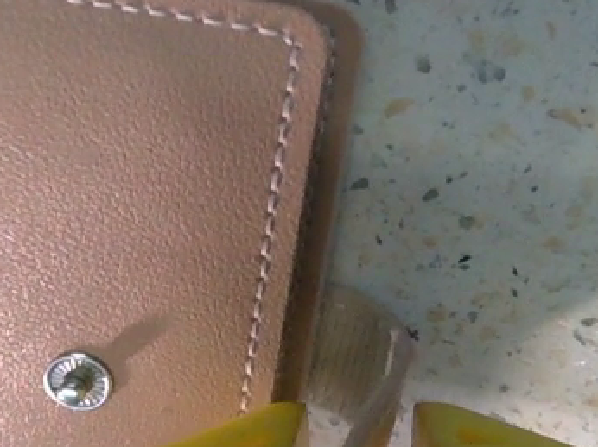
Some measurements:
The distance between the lens and the metal snap at (76, 378) is 9.5 cm.
From where the picture was taken, the point at (559, 118) is about 8.7 cm away.
The camera sees the point at (450, 6) at a depth of 8.4 cm.
The point at (465, 49) lies at roughly 8.6 cm from the camera.
